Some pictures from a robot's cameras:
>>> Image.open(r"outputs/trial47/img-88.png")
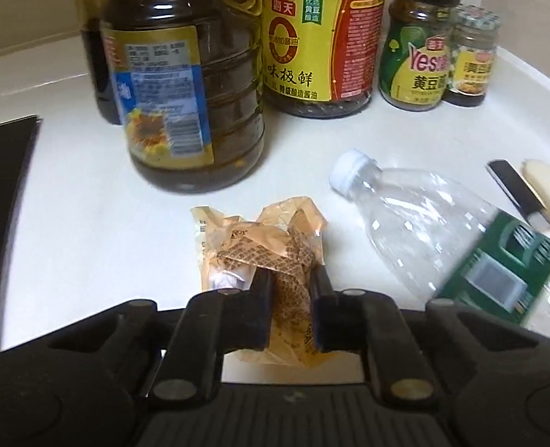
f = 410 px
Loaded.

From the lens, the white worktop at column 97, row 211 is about 28.1 cm away.
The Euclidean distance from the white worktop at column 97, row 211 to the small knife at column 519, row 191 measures 32.7 cm.
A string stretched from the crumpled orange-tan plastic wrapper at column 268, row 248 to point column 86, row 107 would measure 33.1 cm.
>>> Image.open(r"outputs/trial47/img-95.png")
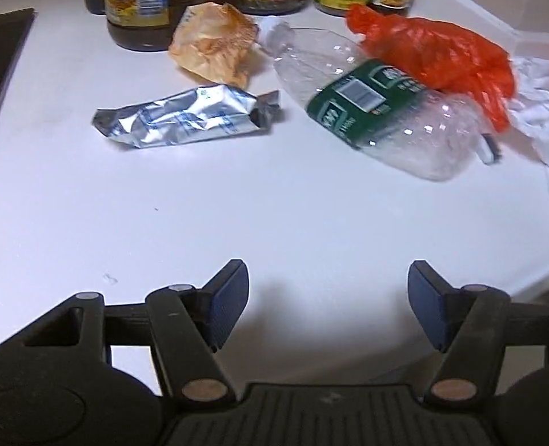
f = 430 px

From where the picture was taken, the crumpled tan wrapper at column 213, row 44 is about 31.6 cm away.
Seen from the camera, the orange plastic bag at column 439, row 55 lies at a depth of 30.4 cm.
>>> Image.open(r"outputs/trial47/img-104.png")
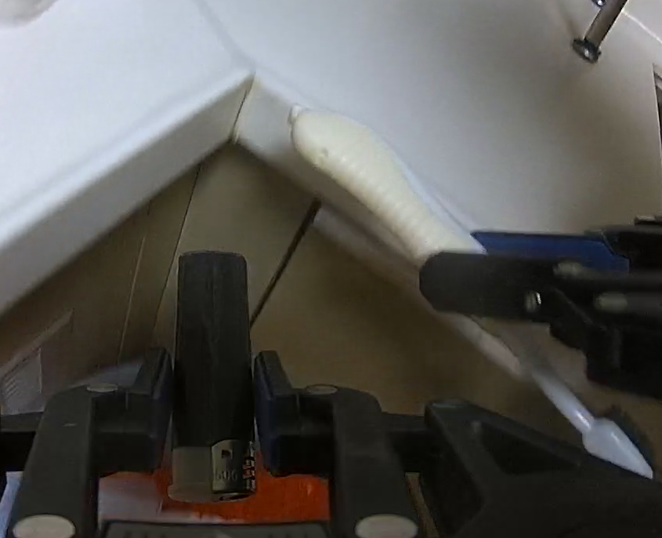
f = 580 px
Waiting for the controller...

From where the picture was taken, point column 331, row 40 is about 29.2 cm away.
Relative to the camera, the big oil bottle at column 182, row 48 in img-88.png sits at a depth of 21.0 cm.
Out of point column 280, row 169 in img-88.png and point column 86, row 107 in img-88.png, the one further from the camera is point column 86, row 107 in img-88.png.
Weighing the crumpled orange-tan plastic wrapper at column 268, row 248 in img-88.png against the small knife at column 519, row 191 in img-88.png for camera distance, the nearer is the crumpled orange-tan plastic wrapper.
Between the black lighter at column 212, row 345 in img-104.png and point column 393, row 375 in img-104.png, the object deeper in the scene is point column 393, row 375 in img-104.png.
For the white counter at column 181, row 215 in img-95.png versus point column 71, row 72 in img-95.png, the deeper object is point column 71, row 72 in img-95.png.
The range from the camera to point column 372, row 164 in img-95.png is 28.7 cm.
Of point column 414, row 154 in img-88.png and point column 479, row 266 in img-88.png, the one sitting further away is point column 414, row 154 in img-88.png.
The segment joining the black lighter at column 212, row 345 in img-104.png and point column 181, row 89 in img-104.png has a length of 12.5 cm.
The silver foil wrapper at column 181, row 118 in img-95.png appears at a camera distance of 27.6 cm.
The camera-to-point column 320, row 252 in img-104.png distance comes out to 33.0 cm.
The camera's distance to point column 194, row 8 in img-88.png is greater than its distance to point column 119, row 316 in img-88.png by 11.3 cm.
